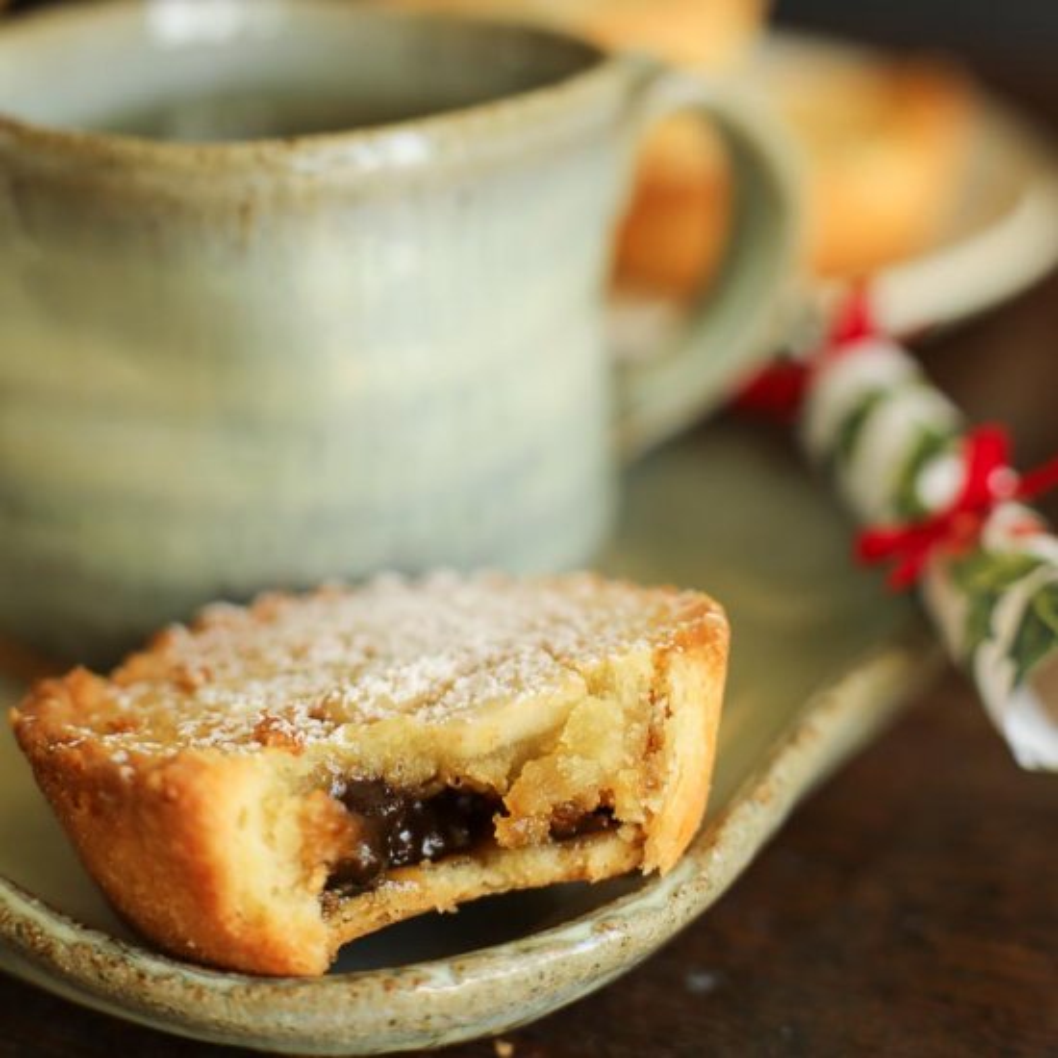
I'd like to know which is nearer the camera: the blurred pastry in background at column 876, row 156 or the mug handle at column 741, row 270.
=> mug handle
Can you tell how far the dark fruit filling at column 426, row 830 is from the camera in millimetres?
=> 235
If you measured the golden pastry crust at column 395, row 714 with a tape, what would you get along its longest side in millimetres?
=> 67
